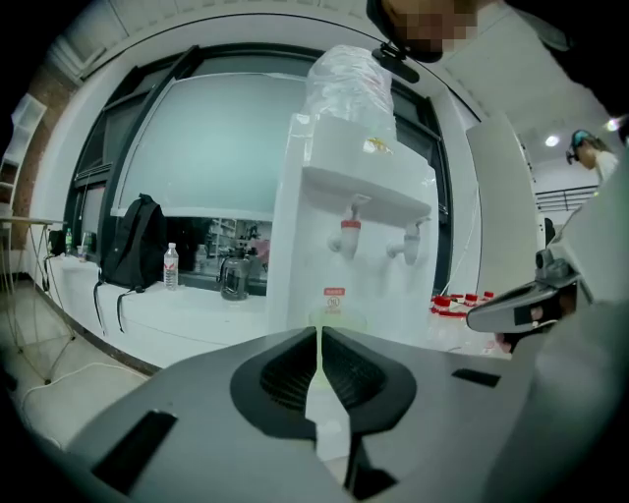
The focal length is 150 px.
### Camera-to-kettle seen at column 234, row 275 range?
55.5 cm.

### Camera-to-spot at column 239, row 254 range?
58.3 cm.

### Camera-to-spot at column 324, row 145 range?
17.6 cm.

### Camera-to-spot at column 219, row 281 range?
55.9 cm.

